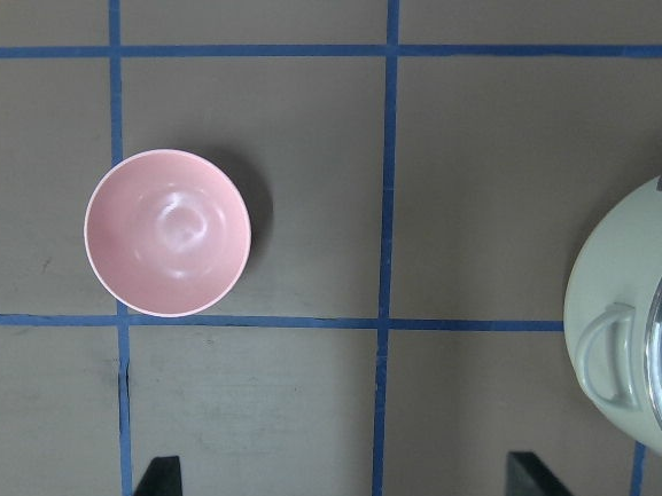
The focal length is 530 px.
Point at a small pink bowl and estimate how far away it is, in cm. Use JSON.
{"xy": [165, 229], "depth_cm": 47.2}
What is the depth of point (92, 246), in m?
0.434
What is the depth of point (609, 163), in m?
0.457
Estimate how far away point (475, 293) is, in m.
0.477
